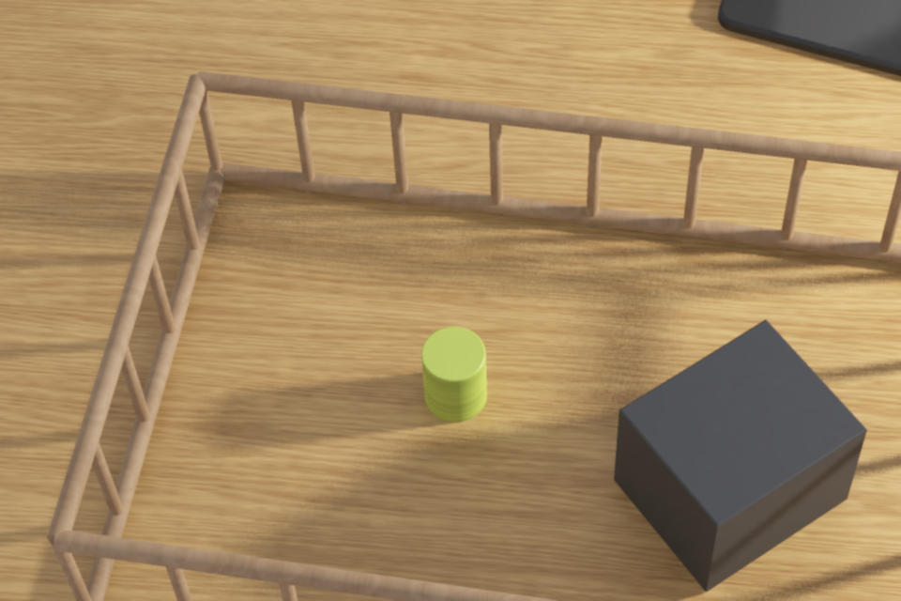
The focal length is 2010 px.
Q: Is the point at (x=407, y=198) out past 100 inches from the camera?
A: no
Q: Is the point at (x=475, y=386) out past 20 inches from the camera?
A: yes
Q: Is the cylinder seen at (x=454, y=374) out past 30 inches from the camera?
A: yes
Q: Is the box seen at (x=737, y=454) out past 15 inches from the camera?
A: yes
